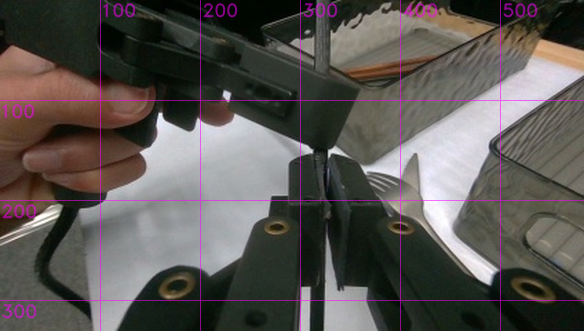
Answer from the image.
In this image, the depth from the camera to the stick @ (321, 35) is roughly 96mm.
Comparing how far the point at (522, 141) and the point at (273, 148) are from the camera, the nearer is the point at (522, 141).
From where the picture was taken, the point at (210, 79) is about 100mm away.
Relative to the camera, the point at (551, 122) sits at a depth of 209mm.
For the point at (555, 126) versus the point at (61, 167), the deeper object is the point at (555, 126).
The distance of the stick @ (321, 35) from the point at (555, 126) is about 230mm.
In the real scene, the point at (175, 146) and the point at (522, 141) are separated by 283mm, point to point.
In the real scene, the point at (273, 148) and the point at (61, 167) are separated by 169mm, point to point.
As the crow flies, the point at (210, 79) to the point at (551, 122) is 237mm.
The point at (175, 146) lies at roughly 294mm from the camera.
